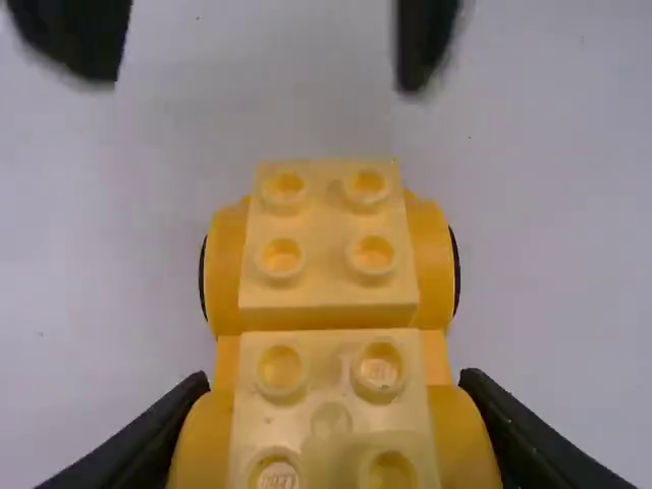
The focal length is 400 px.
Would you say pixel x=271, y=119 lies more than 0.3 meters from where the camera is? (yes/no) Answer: No.
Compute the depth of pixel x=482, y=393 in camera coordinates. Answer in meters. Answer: Its depth is about 0.074 meters.
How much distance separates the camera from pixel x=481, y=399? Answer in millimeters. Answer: Around 73 millimeters.
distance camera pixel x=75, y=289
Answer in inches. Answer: Somewhere near 5.0 inches.
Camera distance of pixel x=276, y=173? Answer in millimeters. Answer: 75 millimeters or so.
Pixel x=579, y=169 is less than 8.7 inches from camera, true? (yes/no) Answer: Yes.
